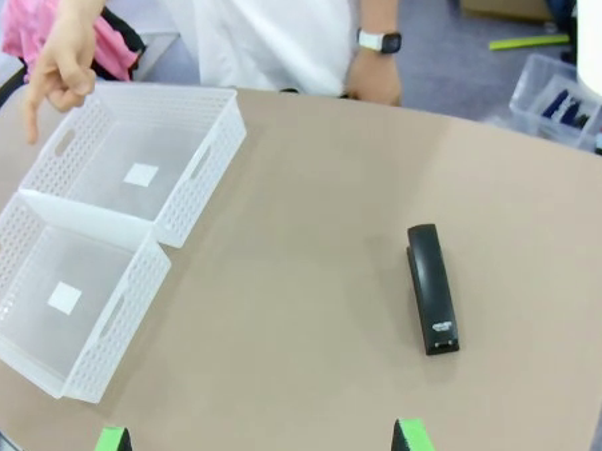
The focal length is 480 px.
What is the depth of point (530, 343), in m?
0.410
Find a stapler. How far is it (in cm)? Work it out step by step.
Position in the image: (431, 290)
Endpoints: (419, 224), (444, 353)
Size in the image = √((444 − 419)² + (353 − 224)²) = 131 px
True size ≈ 12.2 cm
Distance = focal length × true size / size in the image = 480 × 12.2 / 131 = 44.7 cm
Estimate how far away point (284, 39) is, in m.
0.657
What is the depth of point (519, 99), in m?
1.458
